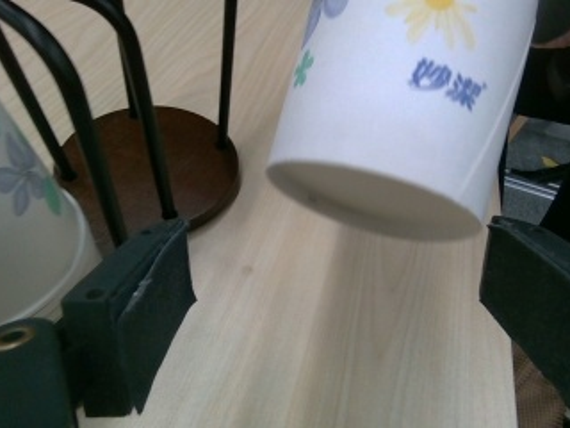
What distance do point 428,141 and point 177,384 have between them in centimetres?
15.4

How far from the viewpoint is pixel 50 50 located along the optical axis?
10.9 cm

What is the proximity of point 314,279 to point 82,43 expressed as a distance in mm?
281

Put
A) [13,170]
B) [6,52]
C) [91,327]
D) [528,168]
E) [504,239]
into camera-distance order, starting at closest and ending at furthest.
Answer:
1. [91,327]
2. [504,239]
3. [13,170]
4. [6,52]
5. [528,168]

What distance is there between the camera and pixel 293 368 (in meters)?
0.184

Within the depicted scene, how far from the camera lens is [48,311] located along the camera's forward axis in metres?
0.136

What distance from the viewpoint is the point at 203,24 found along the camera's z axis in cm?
37.7

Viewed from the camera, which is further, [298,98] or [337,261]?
[337,261]

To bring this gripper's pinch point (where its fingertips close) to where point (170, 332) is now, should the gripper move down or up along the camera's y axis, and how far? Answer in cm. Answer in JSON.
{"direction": "down", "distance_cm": 1.9}

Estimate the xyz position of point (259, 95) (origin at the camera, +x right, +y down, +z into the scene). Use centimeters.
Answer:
(-2.1, -9.6, 31.6)

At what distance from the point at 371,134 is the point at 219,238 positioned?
16.2 cm

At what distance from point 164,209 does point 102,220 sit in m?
0.034

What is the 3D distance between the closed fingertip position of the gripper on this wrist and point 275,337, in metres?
0.097

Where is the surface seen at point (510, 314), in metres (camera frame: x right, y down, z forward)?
(0.051, 0.023, 0.084)

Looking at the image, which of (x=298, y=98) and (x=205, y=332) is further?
(x=205, y=332)

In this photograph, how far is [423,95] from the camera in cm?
7.3

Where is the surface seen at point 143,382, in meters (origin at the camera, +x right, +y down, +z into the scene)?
(-0.027, 0.032, 0.074)

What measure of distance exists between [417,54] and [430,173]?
23mm

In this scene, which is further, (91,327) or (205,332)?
(205,332)

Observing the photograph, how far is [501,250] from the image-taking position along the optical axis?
87 millimetres

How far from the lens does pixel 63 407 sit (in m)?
0.049

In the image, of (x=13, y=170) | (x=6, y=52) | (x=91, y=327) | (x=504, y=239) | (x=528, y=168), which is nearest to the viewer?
(x=91, y=327)

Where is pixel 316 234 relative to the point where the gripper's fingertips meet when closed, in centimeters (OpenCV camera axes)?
(0.5, 0.5, 12.3)

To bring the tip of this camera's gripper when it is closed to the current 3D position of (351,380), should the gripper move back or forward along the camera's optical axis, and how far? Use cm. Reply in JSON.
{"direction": "forward", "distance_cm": 7.0}

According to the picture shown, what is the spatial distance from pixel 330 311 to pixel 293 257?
0.124ft

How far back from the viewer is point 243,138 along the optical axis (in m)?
0.281

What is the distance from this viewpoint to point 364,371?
0.187 metres
